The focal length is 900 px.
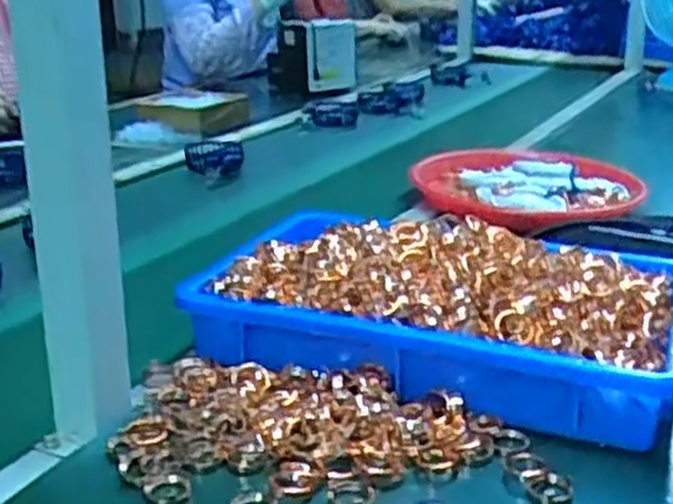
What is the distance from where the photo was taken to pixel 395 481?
0.552m

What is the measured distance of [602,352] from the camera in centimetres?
61.5

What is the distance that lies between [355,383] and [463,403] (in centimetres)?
7.5

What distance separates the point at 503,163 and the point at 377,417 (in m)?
0.730

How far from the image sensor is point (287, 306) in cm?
64.4

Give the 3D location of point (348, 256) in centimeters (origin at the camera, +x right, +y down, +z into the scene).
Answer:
(0.9, 0.3, 67.6)

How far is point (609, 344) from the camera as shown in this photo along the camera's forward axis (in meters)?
0.626

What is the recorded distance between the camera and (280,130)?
1.511 metres

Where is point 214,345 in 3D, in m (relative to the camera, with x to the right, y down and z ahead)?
(-0.091, 0.070, 0.669)

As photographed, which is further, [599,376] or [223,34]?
[223,34]

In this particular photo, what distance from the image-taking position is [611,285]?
0.667 meters

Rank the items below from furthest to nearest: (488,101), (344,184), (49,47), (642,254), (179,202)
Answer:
(488,101) → (344,184) → (179,202) → (642,254) → (49,47)

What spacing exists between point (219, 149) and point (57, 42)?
82.4cm

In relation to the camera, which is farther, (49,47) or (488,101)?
(488,101)

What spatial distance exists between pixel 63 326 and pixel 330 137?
95.1 centimetres

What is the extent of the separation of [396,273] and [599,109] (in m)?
1.377

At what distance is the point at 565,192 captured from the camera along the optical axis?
3.584 ft

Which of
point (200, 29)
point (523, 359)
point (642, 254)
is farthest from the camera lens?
point (200, 29)

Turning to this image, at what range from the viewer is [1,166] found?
1119 millimetres

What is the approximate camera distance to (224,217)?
3.490ft

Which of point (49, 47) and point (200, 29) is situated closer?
point (49, 47)

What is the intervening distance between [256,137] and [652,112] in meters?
0.987

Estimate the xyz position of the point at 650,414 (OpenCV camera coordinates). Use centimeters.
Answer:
(19.9, 10.3, 57.4)
